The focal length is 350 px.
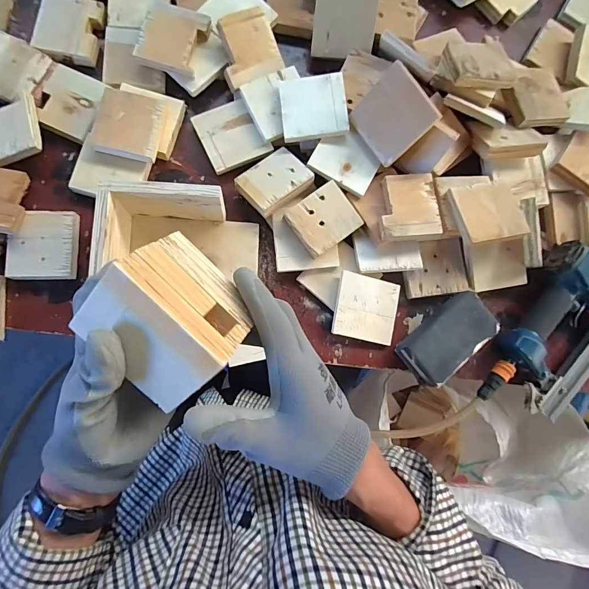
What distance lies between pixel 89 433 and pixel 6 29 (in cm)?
63.1

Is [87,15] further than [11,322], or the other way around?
[87,15]

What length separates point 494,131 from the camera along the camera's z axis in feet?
1.75

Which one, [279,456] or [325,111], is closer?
[279,456]

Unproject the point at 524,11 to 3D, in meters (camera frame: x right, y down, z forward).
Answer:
(0.371, -0.458, 0.610)

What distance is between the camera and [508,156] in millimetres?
532

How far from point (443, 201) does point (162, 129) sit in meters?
0.41

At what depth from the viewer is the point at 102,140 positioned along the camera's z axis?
48.5 cm

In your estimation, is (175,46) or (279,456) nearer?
(279,456)

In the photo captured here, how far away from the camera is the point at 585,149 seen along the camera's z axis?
567mm

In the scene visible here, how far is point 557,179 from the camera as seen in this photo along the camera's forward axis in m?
0.57

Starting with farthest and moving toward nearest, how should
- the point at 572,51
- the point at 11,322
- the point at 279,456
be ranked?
1. the point at 572,51
2. the point at 11,322
3. the point at 279,456

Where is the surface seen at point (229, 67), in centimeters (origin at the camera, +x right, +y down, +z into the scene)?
(-9.3, -31.6, 50.7)

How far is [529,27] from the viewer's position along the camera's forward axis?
62.1 centimetres

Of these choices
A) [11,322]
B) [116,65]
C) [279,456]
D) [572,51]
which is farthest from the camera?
[572,51]

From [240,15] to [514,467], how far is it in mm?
893

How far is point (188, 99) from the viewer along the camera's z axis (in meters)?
0.53

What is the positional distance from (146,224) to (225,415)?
0.35 meters

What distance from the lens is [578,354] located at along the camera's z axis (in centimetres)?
54.2

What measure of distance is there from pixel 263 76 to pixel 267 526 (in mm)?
554

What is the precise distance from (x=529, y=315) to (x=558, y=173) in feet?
0.73

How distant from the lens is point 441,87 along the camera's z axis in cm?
53.8

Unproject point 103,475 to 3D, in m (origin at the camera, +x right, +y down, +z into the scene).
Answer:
(-0.143, 0.135, 0.253)
